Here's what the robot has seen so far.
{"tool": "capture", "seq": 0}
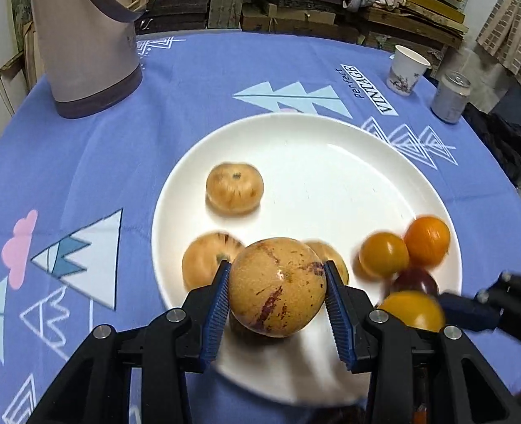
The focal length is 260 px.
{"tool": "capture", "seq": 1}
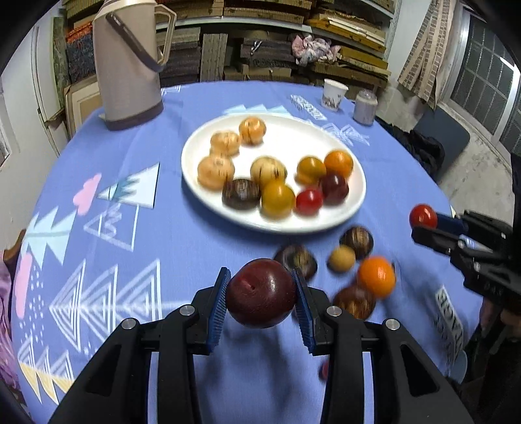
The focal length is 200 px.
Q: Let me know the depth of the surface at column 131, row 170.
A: 0.26 m
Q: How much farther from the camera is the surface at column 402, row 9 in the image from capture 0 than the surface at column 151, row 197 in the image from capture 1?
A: 0.62 m
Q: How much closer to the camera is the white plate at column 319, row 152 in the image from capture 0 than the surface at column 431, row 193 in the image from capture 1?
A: 0.07 m
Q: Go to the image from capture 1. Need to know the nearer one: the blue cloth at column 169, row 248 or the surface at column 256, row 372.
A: The surface at column 256, row 372
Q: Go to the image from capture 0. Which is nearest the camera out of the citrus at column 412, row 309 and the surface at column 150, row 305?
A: The citrus at column 412, row 309
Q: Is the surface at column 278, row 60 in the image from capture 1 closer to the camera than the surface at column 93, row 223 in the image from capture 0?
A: No
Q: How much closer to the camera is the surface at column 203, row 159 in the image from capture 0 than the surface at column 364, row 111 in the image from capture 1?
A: 0.23 m
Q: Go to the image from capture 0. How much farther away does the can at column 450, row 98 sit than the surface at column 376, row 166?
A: 0.08 m
